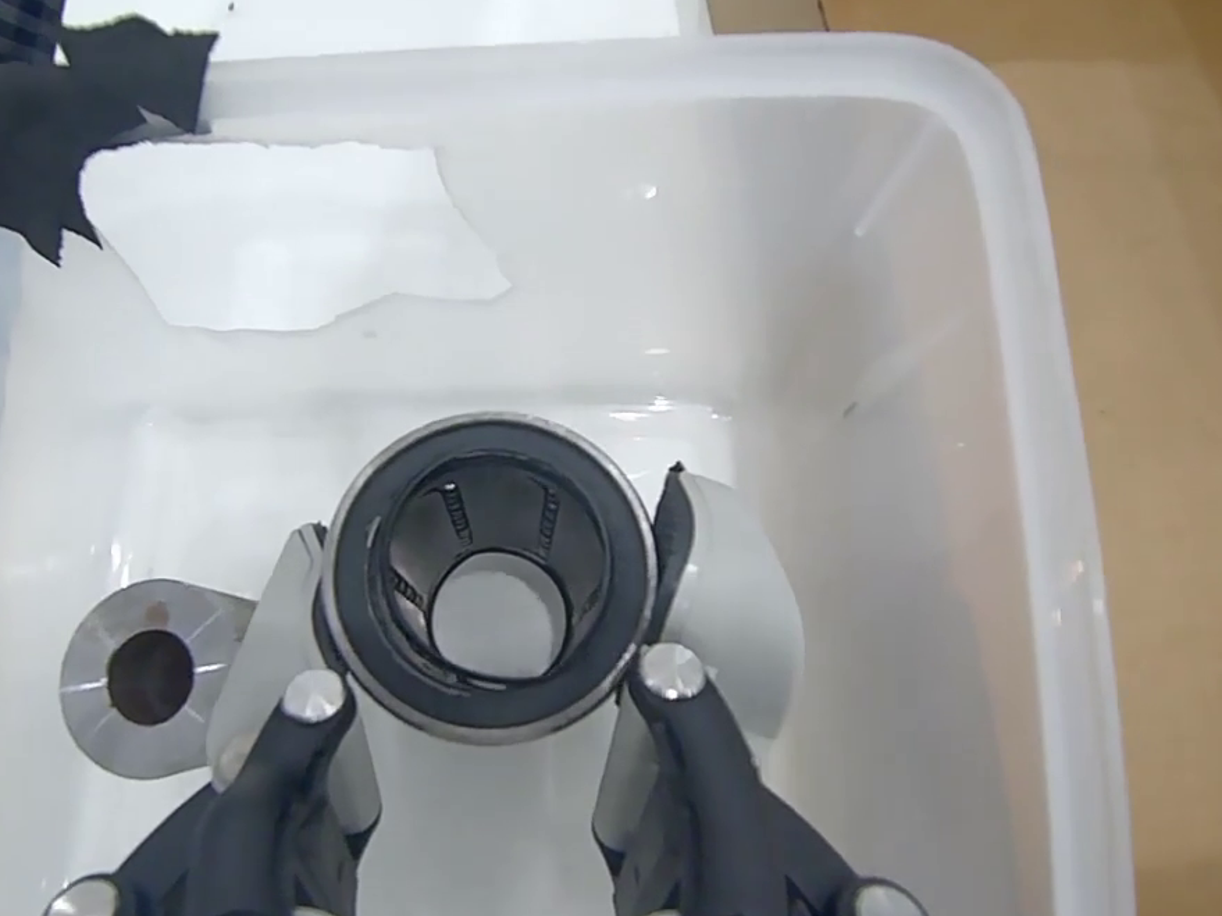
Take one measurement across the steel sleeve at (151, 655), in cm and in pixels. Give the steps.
Real size ≈ 3.7 cm
Edges: (115, 772), (175, 580)
Size in the image = √((175 − 115)² + (772 − 580)²) = 201 px
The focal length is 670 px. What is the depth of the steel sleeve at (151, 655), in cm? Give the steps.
Distance = focal length × real size / size in the image = 670 × 3.7 / 201 = 12.3 cm
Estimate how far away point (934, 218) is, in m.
0.090
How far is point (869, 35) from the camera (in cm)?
8.5
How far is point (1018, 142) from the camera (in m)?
0.082
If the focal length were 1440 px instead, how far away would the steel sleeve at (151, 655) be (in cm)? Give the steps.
Distance = focal length × real size / size in the image = 1440 × 3.7 / 201 = 26.5 cm
